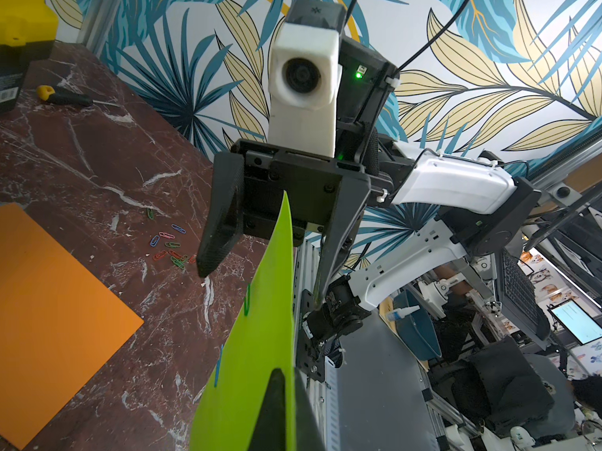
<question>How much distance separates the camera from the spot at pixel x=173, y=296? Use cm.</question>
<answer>39.8 centimetres or so.</answer>
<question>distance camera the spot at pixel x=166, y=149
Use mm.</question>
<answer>About 597 millimetres from the camera.</answer>
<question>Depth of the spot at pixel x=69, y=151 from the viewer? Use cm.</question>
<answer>About 40.6 centimetres from the camera.</answer>
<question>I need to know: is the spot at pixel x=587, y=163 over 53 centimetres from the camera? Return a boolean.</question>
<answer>True</answer>
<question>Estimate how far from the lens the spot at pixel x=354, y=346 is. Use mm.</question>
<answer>Roughly 693 millimetres from the viewpoint.</answer>
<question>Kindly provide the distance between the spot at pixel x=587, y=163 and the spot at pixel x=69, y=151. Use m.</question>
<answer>Close to 1.109 metres.</answer>
